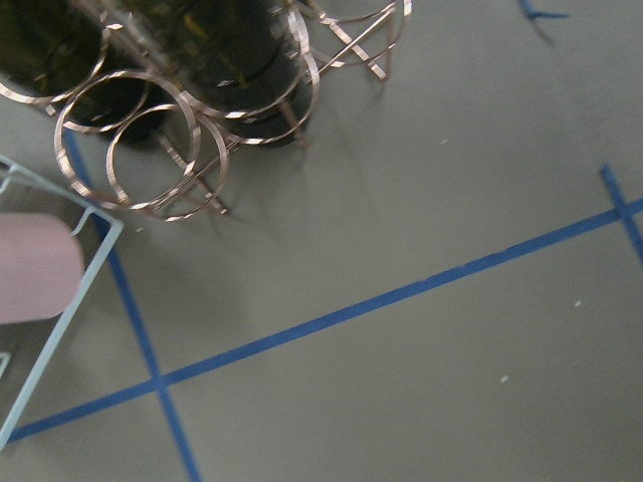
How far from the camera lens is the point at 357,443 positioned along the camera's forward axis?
1.218 feet

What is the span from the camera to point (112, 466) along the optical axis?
38.6cm

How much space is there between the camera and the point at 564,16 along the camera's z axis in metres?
0.380

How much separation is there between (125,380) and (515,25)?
0.436 metres

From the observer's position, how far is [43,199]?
1.327ft

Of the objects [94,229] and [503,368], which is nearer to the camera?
[503,368]

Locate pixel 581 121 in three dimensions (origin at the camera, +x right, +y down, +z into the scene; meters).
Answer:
(0.207, -0.098, 0.373)

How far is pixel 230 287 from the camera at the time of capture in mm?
387

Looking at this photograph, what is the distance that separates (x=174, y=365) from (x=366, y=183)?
21.8 cm

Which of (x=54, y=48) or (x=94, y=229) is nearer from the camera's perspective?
(x=54, y=48)

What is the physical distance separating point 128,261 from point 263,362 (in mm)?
143

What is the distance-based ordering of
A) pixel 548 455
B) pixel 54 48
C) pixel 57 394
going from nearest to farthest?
pixel 54 48
pixel 548 455
pixel 57 394

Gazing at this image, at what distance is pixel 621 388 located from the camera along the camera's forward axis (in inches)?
14.07

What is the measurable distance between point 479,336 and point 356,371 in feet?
0.332

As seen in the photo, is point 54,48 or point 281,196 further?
point 281,196

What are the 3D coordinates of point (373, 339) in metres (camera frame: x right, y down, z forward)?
(0.041, 0.077, 0.375)

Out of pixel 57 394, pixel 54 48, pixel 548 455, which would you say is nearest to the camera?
pixel 54 48

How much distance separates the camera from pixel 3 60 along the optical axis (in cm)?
28.1

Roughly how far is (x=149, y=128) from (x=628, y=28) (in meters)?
0.400

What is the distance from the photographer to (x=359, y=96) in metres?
0.389

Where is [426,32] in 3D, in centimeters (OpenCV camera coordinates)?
(8.7, -17.5, 38.8)

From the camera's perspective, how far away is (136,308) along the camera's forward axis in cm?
39.2
